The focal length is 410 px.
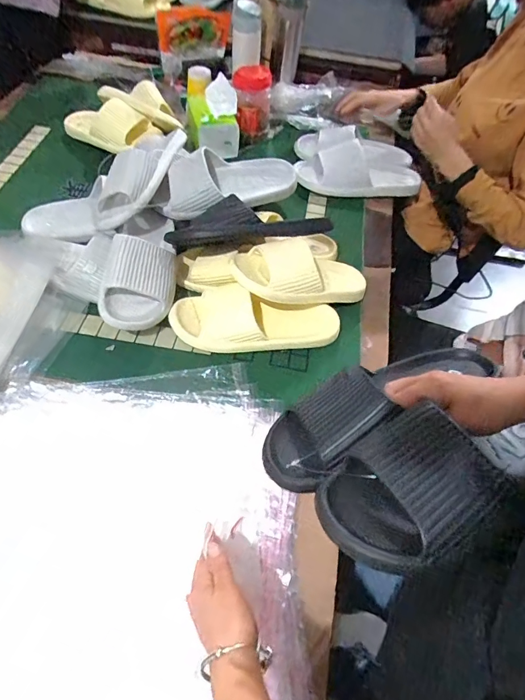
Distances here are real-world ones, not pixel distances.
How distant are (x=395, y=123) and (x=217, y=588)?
1.155 metres

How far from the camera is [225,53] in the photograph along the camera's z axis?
110.1cm

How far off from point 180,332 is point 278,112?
2.393ft

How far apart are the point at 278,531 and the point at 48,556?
0.273 meters

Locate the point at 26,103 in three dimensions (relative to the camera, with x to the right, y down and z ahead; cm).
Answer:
(-61.7, -64.4, 107.5)

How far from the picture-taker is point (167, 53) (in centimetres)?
104.1

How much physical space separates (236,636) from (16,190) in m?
0.982

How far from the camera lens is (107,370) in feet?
2.058

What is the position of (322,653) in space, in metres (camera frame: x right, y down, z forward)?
(0.066, 0.334, 0.451)

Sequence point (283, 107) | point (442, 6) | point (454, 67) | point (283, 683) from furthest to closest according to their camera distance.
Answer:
point (454, 67) > point (442, 6) > point (283, 107) > point (283, 683)

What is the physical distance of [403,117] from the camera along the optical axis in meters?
1.054

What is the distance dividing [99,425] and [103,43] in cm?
122.0

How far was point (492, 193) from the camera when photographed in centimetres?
83.1

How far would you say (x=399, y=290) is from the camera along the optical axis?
111.1 centimetres

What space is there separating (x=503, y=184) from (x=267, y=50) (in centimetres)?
64.9

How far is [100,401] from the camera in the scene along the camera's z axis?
0.569 m

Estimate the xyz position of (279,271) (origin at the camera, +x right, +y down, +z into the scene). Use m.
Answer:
(0.026, -0.124, 0.648)

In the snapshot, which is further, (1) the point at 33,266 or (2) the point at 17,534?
(1) the point at 33,266

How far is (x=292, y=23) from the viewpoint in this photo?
103.2 centimetres

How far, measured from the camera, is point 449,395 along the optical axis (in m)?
0.359

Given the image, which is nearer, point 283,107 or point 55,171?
point 55,171

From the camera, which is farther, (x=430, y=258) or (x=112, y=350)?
(x=430, y=258)

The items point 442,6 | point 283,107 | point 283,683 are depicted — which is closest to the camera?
point 283,683
